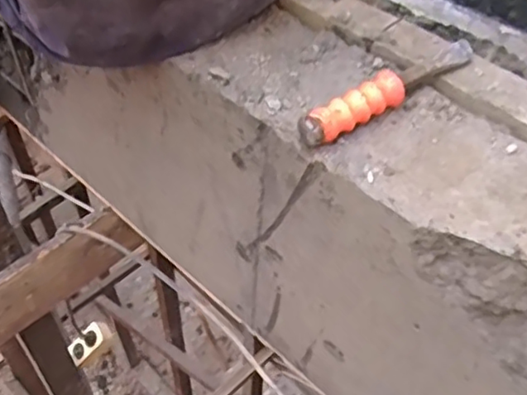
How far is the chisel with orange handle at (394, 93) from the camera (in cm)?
56.7
